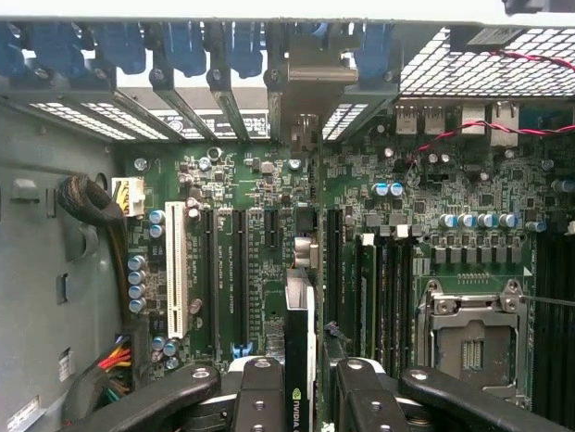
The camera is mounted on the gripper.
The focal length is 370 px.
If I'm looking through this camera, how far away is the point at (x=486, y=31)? 0.099 m.
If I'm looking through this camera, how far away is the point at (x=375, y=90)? 0.132 m.
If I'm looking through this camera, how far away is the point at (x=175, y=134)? 0.216 m.
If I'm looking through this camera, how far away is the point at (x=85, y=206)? 0.174 m.
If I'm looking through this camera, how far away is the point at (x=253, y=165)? 0.238 m.
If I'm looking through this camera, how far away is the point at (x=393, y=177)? 0.242 m.
